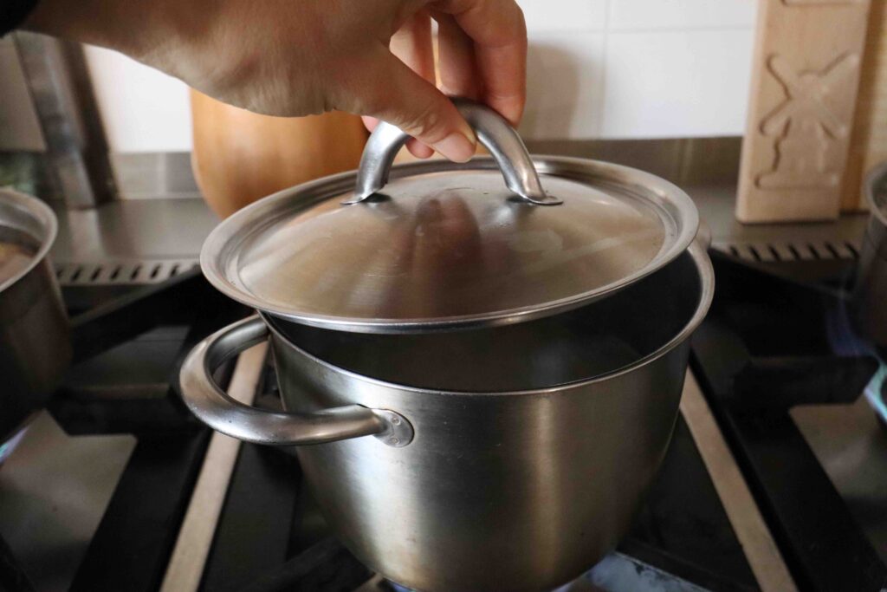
Operator: Report the depth value at the lid handle at <486, 136>. (Unit: mm) Roughly is fine. Tell me briefly.
Robot: About 426 millimetres.
Operator: How big is the pot lid along its longest side, in mm? Roughly is fine. Tell me briefly.
Robot: Estimated 202 millimetres.
Operator: please estimate depth for the pot lid
(Unit: mm) Roughly is fine. Tell me briefly.
Robot: Estimated at 409 millimetres.
Operator: how far between the pot side handle at <273, 420> and the lid handle at <486, 136>
(Unit: mm) Roughly is fine. Tell me briefly.
Robot: 148 millimetres
